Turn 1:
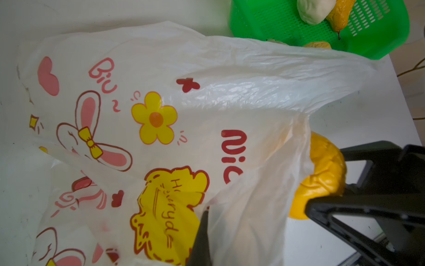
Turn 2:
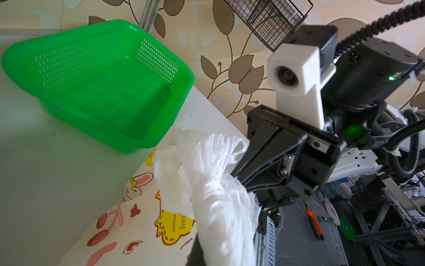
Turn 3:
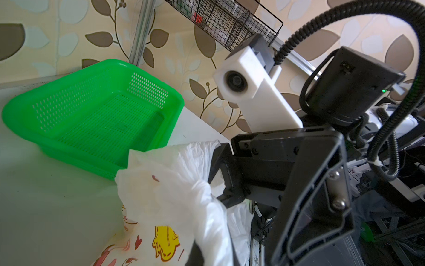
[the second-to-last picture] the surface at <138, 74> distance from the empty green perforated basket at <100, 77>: 11.5 cm
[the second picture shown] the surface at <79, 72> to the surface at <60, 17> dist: 19.5 cm
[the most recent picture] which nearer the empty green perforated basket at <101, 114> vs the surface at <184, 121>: the empty green perforated basket at <101, 114>
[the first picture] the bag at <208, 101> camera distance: 15.8 cm
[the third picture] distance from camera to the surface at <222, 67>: 12.3 cm
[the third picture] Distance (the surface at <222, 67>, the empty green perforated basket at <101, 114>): 45.7 cm
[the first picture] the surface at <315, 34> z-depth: 37.7 cm
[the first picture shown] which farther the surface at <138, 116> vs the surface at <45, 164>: the surface at <45, 164>
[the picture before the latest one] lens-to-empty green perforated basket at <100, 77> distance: 40.7 cm
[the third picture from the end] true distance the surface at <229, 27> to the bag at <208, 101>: 24.8 cm
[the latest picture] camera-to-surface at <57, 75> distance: 47.5 cm
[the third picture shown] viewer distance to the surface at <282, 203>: 9.4 cm
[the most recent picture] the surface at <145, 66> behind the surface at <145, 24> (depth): 11.3 cm
